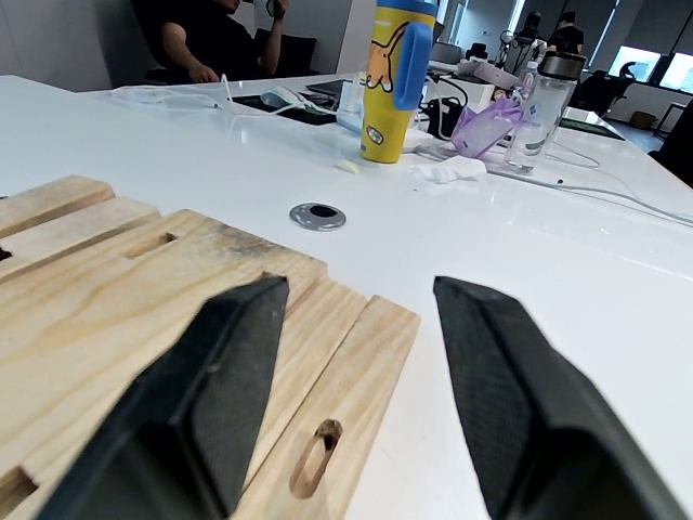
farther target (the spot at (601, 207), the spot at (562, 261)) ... spot at (601, 207)
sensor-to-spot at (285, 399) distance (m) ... 0.148
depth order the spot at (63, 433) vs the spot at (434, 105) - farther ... spot at (434, 105)
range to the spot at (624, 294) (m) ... 0.306
